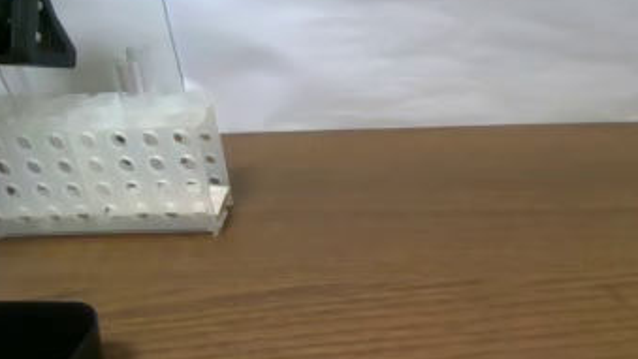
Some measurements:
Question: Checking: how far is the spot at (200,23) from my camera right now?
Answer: approximately 60.9 cm

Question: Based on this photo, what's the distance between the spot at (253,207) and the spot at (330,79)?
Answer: approximately 17.2 cm

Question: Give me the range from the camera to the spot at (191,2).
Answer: approximately 60.2 cm

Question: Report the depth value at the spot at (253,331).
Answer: approximately 37.3 cm

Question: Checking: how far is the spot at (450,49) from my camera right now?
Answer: approximately 58.7 cm

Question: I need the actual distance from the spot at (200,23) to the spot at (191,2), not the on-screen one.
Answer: approximately 1.9 cm

